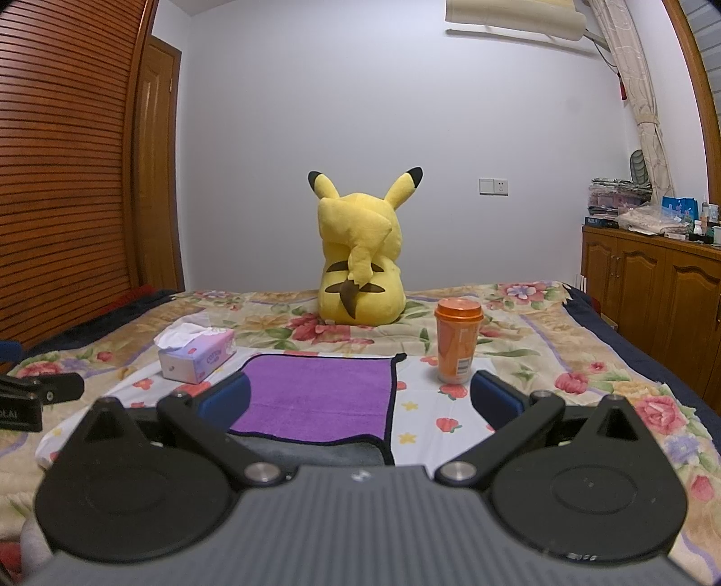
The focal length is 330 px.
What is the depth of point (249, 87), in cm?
168.9
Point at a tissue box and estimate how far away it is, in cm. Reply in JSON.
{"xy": [191, 363], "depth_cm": 52.4}
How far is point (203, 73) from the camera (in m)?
1.68
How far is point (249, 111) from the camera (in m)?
1.73
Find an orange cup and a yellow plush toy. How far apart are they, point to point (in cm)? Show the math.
Orange cup: at (459, 316), depth ≈ 50.6 cm
Yellow plush toy: at (361, 287), depth ≈ 85.1 cm
Gap in the image plane ≈ 16.2 cm
Depth gap = 85.1 − 50.6 = 34.5 cm
Distance = √(gap in the image plane² + depth gap²) = √(16.2² + 34.5²) = 38.1 cm
